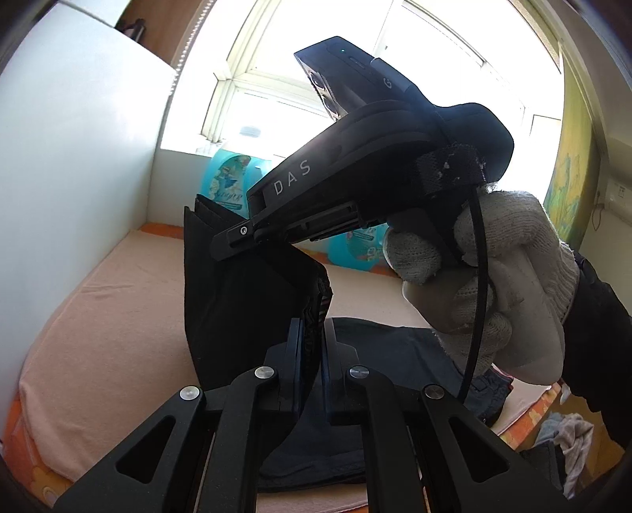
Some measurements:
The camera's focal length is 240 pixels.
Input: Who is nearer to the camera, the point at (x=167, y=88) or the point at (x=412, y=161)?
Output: That's the point at (x=412, y=161).
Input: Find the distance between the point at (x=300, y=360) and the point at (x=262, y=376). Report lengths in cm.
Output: About 1.8cm apart.
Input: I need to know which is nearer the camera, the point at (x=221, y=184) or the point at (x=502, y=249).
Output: The point at (x=502, y=249), by the look of it.
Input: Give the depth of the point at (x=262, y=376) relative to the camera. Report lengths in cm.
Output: 7.5cm, roughly.
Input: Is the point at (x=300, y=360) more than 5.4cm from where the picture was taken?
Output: Yes
